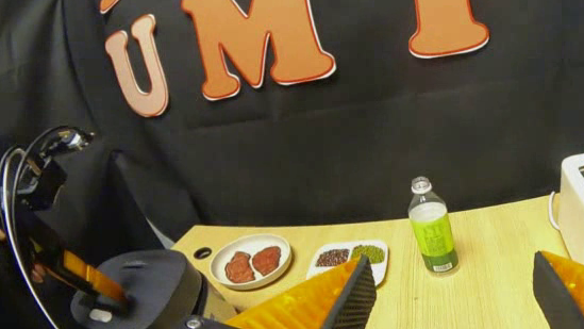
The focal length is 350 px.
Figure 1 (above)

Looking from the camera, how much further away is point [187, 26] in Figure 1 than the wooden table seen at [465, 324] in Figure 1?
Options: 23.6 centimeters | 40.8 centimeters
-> 40.8 centimeters
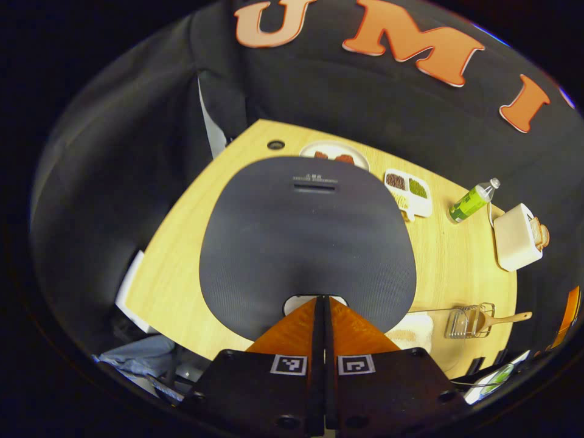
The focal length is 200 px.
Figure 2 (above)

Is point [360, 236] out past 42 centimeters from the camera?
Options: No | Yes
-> No
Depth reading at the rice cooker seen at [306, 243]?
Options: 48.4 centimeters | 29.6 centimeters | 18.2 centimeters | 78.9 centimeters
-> 18.2 centimeters
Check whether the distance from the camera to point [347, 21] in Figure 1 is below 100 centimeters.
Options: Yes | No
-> Yes
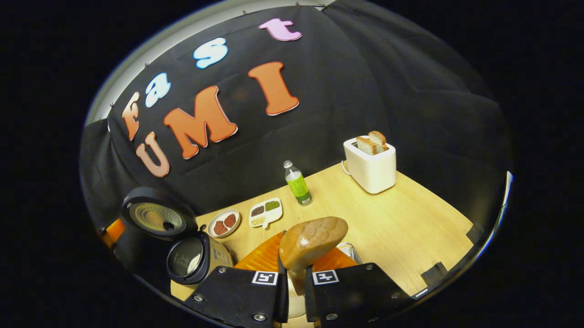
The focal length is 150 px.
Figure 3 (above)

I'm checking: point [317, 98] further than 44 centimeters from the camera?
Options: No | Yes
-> Yes
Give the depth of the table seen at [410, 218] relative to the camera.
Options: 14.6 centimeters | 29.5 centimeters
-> 29.5 centimeters
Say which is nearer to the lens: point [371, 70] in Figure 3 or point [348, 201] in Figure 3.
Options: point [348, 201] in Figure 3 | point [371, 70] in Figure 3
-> point [348, 201] in Figure 3
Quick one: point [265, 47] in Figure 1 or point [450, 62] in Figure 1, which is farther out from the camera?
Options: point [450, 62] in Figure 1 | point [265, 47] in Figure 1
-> point [265, 47] in Figure 1
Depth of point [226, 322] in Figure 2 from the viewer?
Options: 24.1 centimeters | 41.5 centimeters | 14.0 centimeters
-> 14.0 centimeters
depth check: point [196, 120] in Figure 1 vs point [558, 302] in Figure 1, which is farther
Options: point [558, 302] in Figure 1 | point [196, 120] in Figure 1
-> point [196, 120] in Figure 1
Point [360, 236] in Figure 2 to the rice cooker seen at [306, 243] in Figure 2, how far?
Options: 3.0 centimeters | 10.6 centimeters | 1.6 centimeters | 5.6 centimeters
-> 5.6 centimeters
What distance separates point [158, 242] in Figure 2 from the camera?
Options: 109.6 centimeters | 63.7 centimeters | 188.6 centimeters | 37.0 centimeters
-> 37.0 centimeters
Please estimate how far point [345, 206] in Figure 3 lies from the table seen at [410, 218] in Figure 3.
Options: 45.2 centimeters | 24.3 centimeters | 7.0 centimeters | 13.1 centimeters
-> 24.3 centimeters
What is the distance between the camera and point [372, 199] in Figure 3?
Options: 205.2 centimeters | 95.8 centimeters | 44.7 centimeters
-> 44.7 centimeters
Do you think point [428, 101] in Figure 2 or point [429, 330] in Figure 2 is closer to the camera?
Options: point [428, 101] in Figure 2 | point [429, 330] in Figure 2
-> point [429, 330] in Figure 2
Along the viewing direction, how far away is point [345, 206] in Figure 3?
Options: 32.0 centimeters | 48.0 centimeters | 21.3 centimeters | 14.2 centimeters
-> 48.0 centimeters
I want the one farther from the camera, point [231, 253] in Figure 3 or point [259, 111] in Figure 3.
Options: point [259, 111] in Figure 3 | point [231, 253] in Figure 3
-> point [259, 111] in Figure 3
